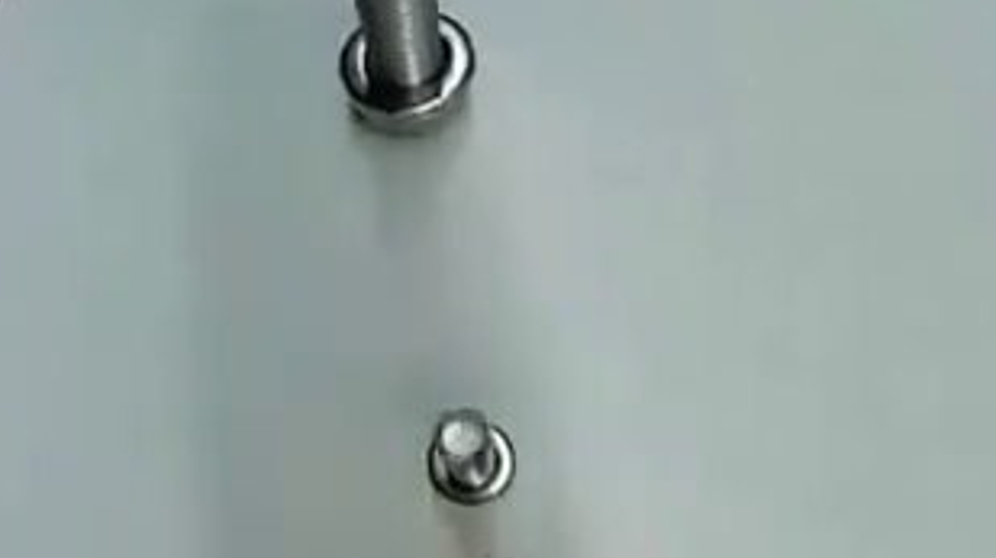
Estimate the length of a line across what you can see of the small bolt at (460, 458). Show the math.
Physical size ≈ 2.0 cm
Edge pixels: (427, 458), (514, 458)
Apparent size = 514 − 427 = 87 px
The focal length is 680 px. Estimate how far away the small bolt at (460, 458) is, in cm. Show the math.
Distance = focal length × physical size ÷ apparent size = 680 × 2.0 ÷ 87 = 15.6 cm
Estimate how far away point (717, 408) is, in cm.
16.4
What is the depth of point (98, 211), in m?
0.18
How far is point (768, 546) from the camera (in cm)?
15.2
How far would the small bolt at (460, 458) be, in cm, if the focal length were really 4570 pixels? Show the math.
Distance = focal length × physical size ÷ apparent size = 4570 × 2.0 ÷ 87 = 105.1 cm
